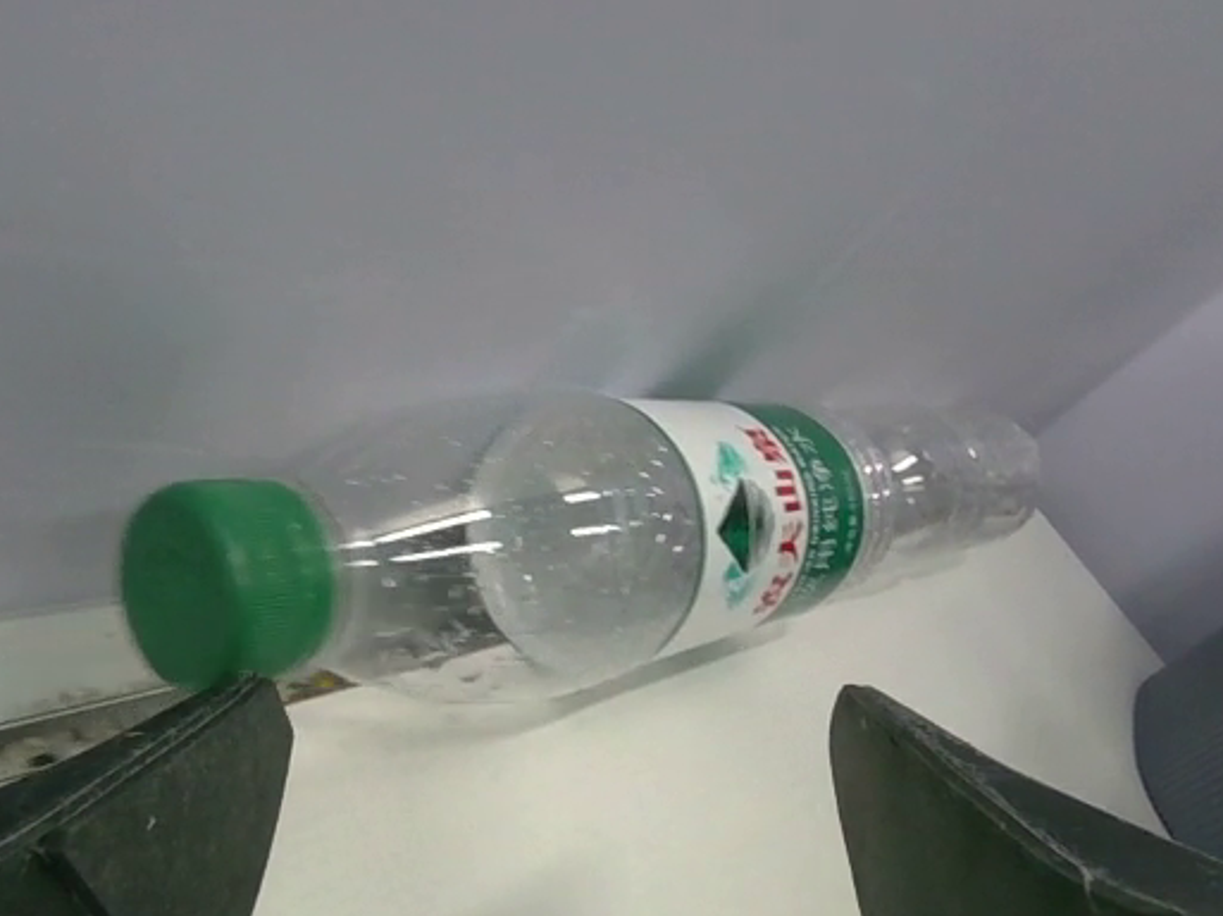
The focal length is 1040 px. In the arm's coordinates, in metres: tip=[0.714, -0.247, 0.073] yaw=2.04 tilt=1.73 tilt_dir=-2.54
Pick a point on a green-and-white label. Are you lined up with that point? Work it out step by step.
Green-and-white label: pixel (771, 466)
Where the gripper would land if lowered straight down: (354, 886)
Gap right in the image: about 0.051 m
Gap up in the image: about 0.100 m
Image right, in the arm's axes = (cos(yaw), sin(yaw)) = (cos(2.04), sin(2.04)) = (-0.452, 0.892)
Image up, in the arm's axes = (-sin(yaw), cos(yaw)) = (-0.892, -0.452)
Move = gap right * image right + gap up * image up = 0.051 * (-0.452, 0.892) + 0.100 * (-0.892, -0.452) = (-0.112, 0.000) m
Goal = tip + move = (0.714, -0.247) + (-0.112, 0.000) = (0.602, -0.247) m
Distance to move = sqrt((-0.112)^2 + 0.000^2) = 0.112 m
Lined up (within 0.02 m)? 0.112 >= 0.02, so no
